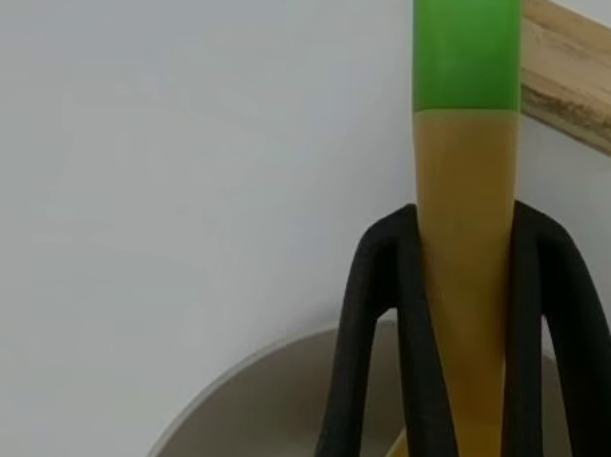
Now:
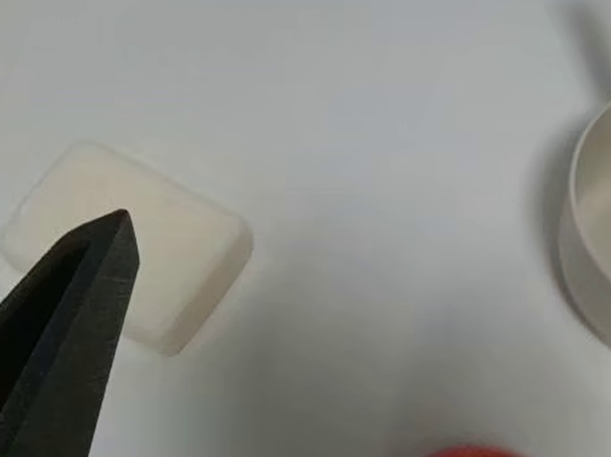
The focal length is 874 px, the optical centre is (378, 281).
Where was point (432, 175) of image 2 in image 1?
[85, 368]
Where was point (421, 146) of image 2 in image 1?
[85, 314]
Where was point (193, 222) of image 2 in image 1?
out of view
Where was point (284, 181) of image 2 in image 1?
out of view
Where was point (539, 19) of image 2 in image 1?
[336, 102]
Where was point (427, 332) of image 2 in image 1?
out of view
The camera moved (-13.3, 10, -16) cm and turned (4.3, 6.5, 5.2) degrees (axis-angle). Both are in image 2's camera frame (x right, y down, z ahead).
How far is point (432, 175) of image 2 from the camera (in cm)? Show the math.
Match in image 1: (85, 368)
Lens distortion: small
Without the rotation = (85, 368) rotated by (-4.3, -6.5, -5.2) degrees = (-21, 473)
Disparity in x = -21 - 432 = -453 px
Pixels from centre = -21 - 378 = -399 px
Depth = (focal length * move right - pixels from centre * move ahead) / disparity = (874 * (-13.3) - (-399) * (-16)) / (-453) = (-11624.2 - 6384) / (-453) = -18008.2 / (-453) = 39.8 cm
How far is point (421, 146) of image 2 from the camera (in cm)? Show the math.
Match in image 1: (85, 314)
Lens distortion: small
Without the rotation = (85, 314) rotated by (-4.3, -6.5, -5.2) degrees = (-25, 416)
Disparity in x = -25 - 421 = -446 px
Pixels from centre = -25 - 378 = -403 px
Depth = (focal length * move right - pixels from centre * move ahead) / disparity = (874 * (-13.3) - (-403) * (-16)) / (-446) = (-11624.2 - 6448) / (-446) = -18072.2 / (-446) = 40.5 cm
